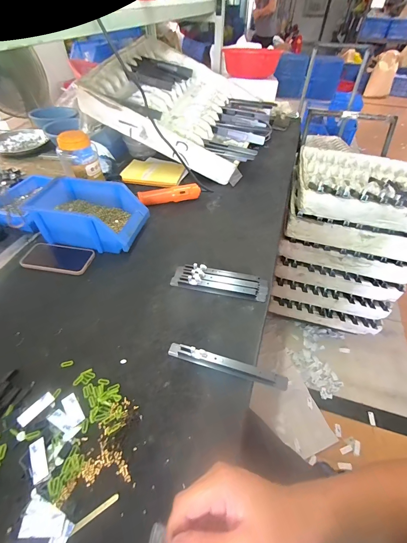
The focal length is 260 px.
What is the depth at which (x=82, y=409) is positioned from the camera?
1.312ft

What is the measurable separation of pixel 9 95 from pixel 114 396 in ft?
5.021

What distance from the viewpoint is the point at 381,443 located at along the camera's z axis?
964mm

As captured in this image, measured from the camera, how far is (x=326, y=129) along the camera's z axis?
228.9 cm

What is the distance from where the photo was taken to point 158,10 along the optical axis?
658 millimetres

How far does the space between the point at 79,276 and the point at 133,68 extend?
30.67 inches

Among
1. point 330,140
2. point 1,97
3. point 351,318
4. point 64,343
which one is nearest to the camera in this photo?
point 64,343

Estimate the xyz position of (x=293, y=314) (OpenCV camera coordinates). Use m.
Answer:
(0.402, 0.191, 1.156)

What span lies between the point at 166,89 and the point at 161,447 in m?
1.016

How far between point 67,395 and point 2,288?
322mm

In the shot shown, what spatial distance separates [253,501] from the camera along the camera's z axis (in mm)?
223

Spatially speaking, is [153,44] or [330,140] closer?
[153,44]

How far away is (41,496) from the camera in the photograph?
328mm

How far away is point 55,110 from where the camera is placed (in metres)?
1.130

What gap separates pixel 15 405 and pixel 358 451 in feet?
3.697

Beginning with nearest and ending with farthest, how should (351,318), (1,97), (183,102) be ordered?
(183,102)
(351,318)
(1,97)

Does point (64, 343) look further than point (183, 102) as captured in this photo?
No

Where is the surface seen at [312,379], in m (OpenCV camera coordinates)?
(0.480, 0.475, 1.131)

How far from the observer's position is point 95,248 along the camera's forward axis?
2.083 feet

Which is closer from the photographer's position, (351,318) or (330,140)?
(351,318)

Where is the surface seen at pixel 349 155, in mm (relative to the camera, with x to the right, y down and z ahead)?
(620, -493, 1096)

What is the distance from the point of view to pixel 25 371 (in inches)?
17.35

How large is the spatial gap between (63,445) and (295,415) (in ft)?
3.036
